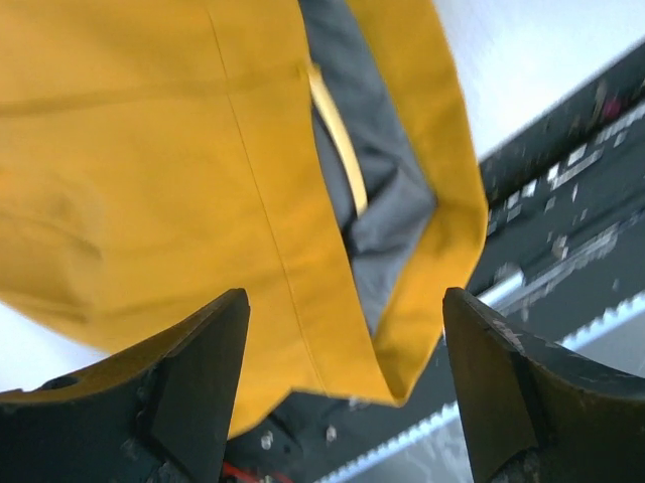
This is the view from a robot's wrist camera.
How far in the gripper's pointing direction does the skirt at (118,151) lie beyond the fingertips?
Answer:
8.1 centimeters
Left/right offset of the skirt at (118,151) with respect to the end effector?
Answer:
left by 10.5 centimeters
